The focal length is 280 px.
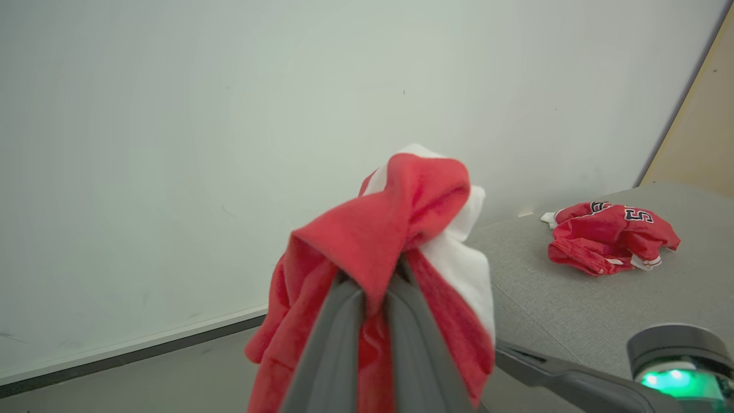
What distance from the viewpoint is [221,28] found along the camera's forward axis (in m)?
0.46

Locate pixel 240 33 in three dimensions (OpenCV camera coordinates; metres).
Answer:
(-0.218, -0.319, 0.469)

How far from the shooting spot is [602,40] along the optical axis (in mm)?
814

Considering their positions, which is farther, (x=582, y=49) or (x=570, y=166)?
(x=570, y=166)

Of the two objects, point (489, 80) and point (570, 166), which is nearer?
point (489, 80)

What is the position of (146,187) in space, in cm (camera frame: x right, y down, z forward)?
(-41.8, -6.0, 51.7)

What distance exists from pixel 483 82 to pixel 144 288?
95.9 centimetres

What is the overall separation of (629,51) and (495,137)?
0.58 meters

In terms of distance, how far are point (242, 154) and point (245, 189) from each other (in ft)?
0.25

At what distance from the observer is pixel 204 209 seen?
58.1 cm

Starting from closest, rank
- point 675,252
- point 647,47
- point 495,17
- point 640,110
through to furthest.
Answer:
point 675,252
point 495,17
point 647,47
point 640,110

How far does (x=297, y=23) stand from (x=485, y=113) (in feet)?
1.77

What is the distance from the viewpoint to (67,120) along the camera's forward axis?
423mm

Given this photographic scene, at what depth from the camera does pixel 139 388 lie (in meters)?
0.62

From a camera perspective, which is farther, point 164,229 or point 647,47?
point 647,47

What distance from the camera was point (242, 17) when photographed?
0.46m

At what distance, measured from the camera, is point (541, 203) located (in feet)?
3.73

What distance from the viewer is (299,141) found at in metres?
0.60

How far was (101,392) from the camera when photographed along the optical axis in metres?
0.61

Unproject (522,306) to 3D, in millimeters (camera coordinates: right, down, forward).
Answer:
(271, 152, 482)

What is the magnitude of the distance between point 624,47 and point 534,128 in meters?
0.41

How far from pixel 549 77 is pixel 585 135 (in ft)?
1.22

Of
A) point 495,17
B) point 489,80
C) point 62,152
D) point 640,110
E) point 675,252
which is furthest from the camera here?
point 640,110
